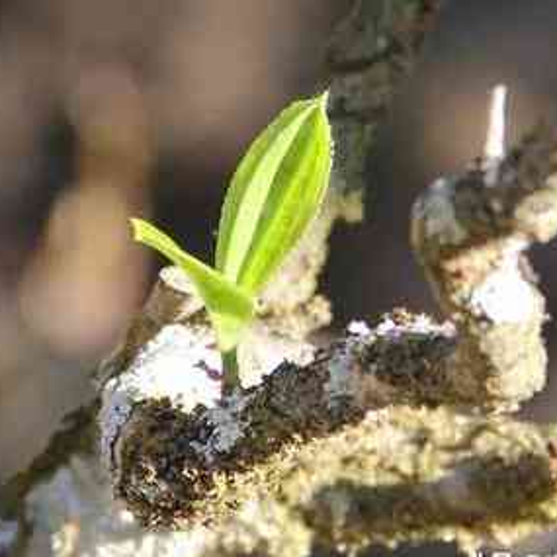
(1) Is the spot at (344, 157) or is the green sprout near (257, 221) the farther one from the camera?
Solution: the spot at (344, 157)
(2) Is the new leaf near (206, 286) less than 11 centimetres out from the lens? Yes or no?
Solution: no
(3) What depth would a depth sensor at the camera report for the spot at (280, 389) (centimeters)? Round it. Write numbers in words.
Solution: twenty-two centimetres
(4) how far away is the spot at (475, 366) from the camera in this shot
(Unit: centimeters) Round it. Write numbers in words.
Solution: twenty centimetres
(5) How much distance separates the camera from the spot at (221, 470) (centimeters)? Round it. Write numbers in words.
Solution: twenty-two centimetres
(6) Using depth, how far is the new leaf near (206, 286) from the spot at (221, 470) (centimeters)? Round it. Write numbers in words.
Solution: two centimetres
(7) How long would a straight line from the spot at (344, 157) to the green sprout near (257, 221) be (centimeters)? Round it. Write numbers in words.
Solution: six centimetres
